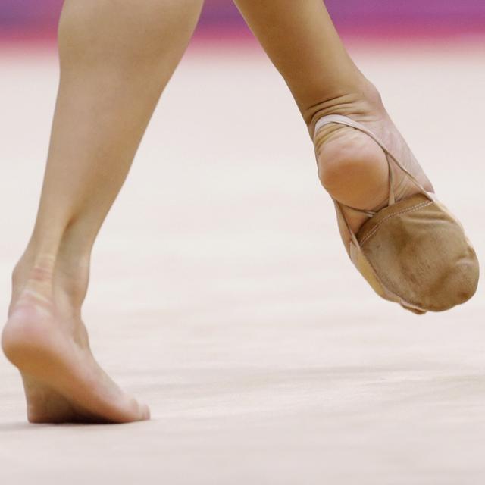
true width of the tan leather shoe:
0.09 m
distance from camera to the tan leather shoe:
1.59 m
